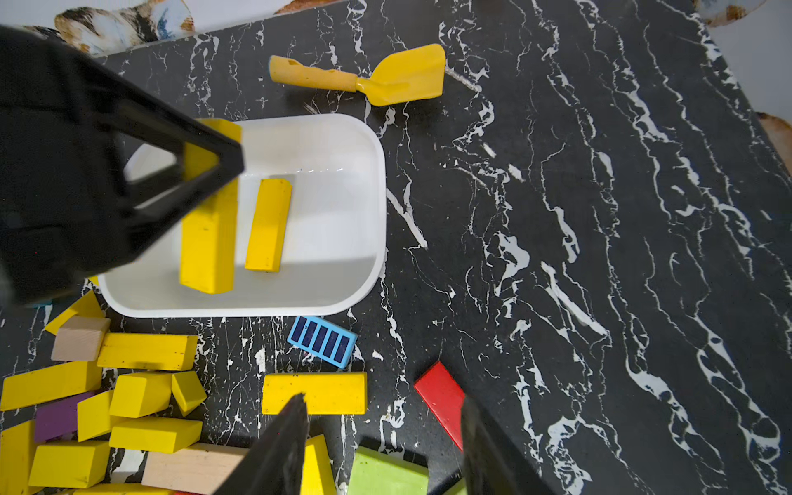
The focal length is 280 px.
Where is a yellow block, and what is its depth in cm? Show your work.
Position in the image: (334, 392)
Endpoints: (262, 394), (366, 393)
Apparent size = √((366 − 262)² + (394 − 393)²) = 104 px
Physical size ≈ 9.1 cm
Distance = focal length × physical size / apparent size = 280 × 9.1 / 104 = 24.5 cm
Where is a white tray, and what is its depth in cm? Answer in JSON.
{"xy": [323, 152], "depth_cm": 28.2}
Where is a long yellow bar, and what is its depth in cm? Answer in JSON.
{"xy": [201, 255], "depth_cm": 17.2}
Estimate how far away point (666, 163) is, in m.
0.268
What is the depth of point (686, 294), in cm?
23.8
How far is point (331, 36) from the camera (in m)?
0.358
